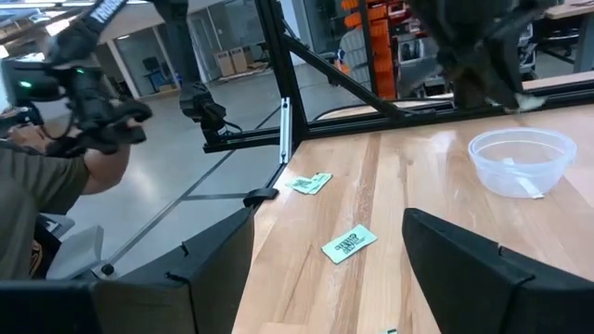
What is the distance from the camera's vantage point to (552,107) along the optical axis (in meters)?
0.527

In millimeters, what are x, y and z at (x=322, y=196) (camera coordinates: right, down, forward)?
(38, 43, 469)

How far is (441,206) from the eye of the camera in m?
0.378

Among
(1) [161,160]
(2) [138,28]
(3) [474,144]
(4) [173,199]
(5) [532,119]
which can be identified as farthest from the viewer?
(2) [138,28]

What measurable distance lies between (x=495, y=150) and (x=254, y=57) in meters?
4.782

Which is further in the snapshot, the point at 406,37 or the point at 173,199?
the point at 173,199

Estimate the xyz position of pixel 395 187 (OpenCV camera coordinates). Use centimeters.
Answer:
(14.3, 2.8, 44.0)

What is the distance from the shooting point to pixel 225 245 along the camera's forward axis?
0.076m

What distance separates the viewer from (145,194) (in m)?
2.642

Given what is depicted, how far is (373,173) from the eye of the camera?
0.490 meters

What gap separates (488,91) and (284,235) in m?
0.297

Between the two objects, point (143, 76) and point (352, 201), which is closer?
point (352, 201)

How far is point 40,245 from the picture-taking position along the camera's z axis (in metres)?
0.752

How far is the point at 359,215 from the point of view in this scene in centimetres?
40.4

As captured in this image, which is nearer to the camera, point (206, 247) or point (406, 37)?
point (206, 247)

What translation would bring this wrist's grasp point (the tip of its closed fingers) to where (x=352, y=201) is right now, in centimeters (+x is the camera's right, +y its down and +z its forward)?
(6.8, 2.9, 32.8)

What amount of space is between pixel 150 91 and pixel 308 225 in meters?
5.109

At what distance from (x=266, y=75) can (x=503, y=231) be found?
5056 mm

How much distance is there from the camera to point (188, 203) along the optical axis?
228.8 cm

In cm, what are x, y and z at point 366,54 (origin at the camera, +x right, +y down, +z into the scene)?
(55.5, -93.3, 245.1)

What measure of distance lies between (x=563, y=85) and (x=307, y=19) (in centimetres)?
442.8

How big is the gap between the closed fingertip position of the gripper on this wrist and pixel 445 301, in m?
0.044

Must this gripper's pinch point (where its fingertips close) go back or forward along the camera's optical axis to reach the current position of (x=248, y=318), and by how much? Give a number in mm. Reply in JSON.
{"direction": "forward", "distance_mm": 194}

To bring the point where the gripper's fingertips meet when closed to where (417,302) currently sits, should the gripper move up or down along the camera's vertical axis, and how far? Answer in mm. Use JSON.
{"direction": "down", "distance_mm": 104}

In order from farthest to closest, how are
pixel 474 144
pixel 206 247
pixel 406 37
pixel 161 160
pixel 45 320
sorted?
pixel 161 160, pixel 406 37, pixel 474 144, pixel 206 247, pixel 45 320

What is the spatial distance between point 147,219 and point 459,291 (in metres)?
2.471

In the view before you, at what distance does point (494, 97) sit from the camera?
32.7 centimetres
